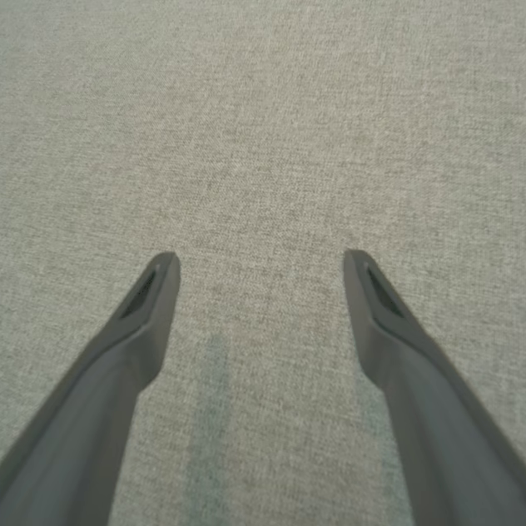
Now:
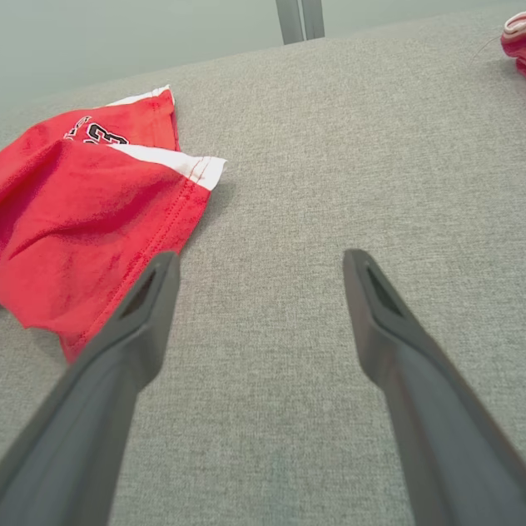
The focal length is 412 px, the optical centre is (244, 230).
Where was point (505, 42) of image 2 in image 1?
out of view
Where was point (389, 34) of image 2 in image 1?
out of view
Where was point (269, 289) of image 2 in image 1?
[482, 346]
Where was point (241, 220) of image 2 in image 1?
[429, 192]
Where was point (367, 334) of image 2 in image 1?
on the gripper
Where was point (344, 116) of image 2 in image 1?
out of view
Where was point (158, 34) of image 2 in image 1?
out of view
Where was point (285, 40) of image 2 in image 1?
out of view
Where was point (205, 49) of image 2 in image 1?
out of view
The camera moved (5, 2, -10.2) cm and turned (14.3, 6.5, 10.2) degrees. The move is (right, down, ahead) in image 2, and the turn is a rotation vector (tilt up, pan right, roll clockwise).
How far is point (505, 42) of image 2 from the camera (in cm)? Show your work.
Same point in image 1: out of view, so can't triangulate
Depth by eye ≈ 28.6 cm
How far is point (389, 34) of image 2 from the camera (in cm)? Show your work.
Same point in image 1: out of view, so can't triangulate
Depth by eye ≈ 40.4 cm
